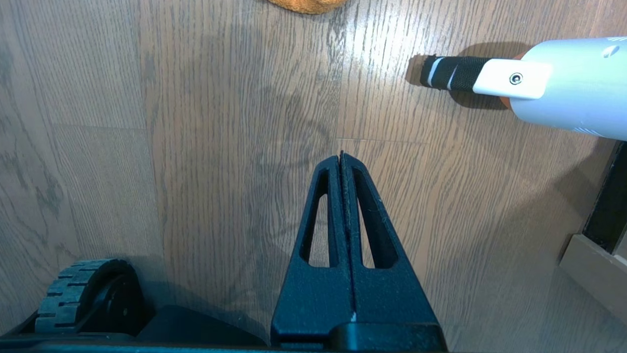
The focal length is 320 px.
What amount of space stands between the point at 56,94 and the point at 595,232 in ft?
2.52

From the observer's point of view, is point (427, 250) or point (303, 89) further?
point (427, 250)

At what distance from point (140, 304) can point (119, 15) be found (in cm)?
41.9

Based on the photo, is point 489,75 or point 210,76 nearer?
point 489,75

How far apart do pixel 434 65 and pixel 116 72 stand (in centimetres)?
38.2

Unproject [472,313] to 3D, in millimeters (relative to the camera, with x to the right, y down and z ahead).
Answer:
(270, 233, 537)

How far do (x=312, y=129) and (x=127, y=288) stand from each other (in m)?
0.36

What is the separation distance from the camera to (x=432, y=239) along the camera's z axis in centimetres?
48.3

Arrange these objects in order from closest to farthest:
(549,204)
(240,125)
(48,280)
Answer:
(240,125)
(549,204)
(48,280)

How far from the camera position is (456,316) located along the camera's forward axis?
1.767 feet

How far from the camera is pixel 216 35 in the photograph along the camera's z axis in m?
0.38

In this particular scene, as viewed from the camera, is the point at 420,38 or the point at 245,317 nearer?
the point at 420,38

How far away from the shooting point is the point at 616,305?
0.41m

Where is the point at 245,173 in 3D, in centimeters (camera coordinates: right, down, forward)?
(-9.6, -0.4, 44.3)

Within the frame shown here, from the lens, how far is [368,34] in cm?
38.2

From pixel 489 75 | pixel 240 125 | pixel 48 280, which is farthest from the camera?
pixel 48 280

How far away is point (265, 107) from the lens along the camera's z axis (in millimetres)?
412

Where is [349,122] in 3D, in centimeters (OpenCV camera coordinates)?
(4.5, -7.1, 41.9)

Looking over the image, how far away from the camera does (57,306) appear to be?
1.244 ft

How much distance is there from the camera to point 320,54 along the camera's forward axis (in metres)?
0.39

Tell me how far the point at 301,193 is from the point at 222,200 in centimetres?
11.4

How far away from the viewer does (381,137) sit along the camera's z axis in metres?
0.43

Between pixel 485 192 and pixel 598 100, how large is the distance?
0.787ft
